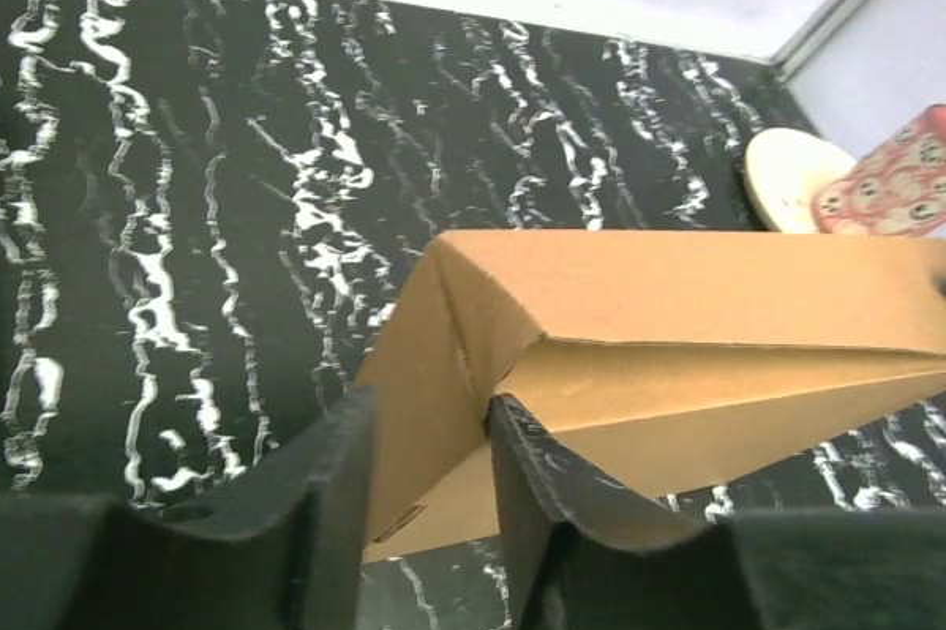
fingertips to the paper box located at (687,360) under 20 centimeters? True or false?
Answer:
true
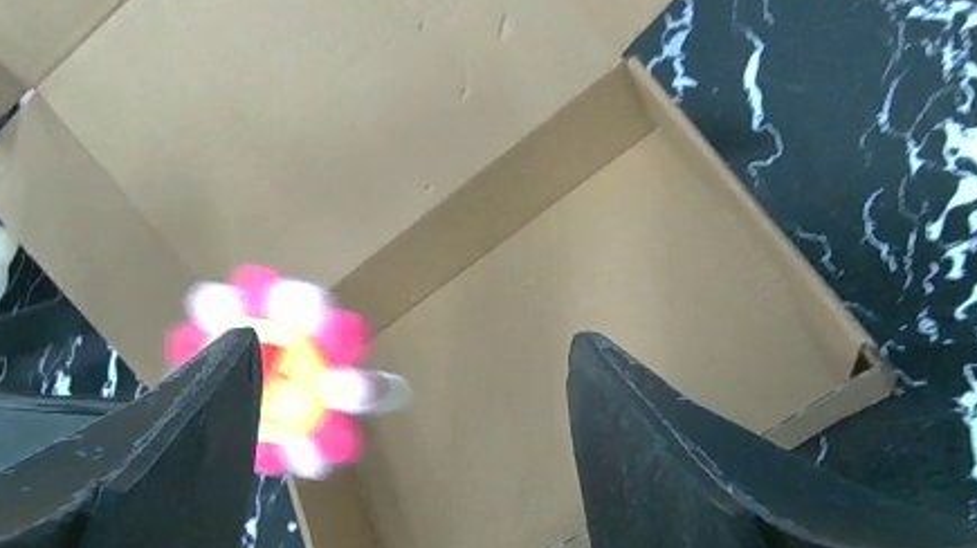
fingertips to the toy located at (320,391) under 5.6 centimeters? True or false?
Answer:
false
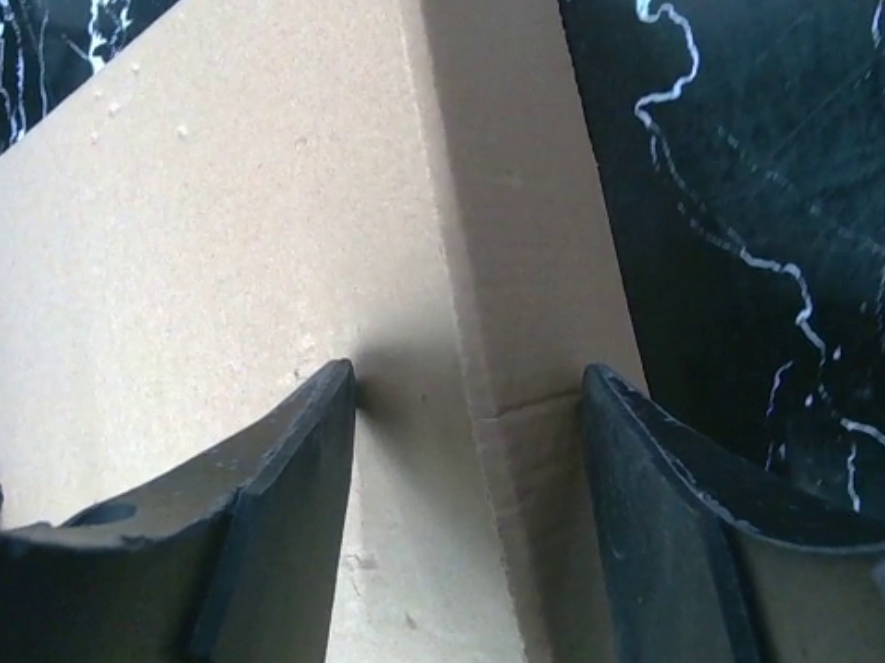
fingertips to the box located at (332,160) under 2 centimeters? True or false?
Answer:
false
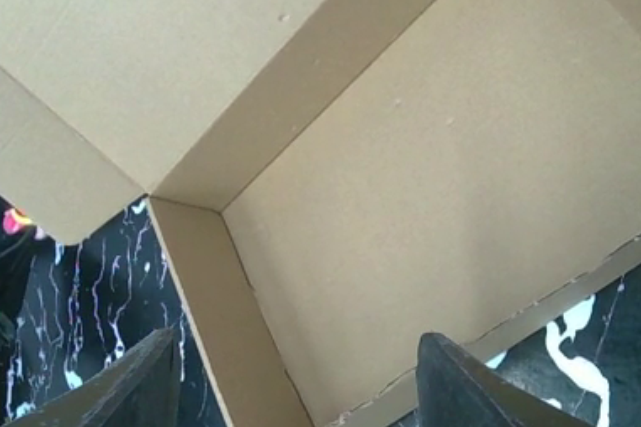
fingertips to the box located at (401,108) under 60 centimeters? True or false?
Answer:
true
